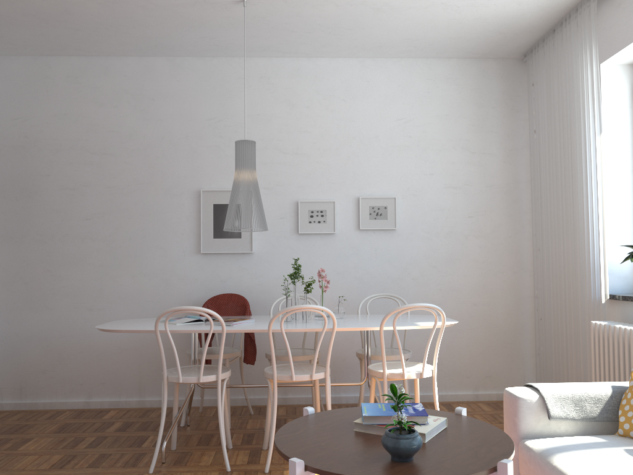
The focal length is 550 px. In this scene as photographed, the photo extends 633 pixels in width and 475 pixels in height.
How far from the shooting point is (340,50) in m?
4.51

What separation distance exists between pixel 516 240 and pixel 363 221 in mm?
1326

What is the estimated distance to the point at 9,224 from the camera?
4499 millimetres

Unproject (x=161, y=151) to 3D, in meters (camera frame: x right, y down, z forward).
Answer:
(-1.29, -0.79, 4.57)

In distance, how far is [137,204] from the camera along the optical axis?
4548 mm

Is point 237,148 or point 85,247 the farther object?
point 85,247

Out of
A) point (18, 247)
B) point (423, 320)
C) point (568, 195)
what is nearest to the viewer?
point (423, 320)

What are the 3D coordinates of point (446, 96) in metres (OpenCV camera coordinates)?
(1.11, -1.29, 4.69)

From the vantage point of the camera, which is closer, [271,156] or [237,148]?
[237,148]

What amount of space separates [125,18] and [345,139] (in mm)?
1903

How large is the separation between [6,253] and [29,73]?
1.50 m

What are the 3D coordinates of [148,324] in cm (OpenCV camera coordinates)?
(-107, 49, 349)

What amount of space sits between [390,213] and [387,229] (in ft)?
0.47

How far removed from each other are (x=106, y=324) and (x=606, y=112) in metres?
3.54

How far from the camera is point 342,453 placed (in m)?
1.31

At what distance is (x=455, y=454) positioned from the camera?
51.2 inches

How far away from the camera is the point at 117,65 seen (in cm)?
459

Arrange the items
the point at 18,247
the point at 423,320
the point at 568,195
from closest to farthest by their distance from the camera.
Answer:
the point at 423,320, the point at 568,195, the point at 18,247

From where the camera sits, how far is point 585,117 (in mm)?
3659

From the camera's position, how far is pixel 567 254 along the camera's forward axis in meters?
3.90

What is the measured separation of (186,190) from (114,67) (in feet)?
3.93

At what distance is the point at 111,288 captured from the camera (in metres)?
4.51

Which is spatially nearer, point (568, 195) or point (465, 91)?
point (568, 195)
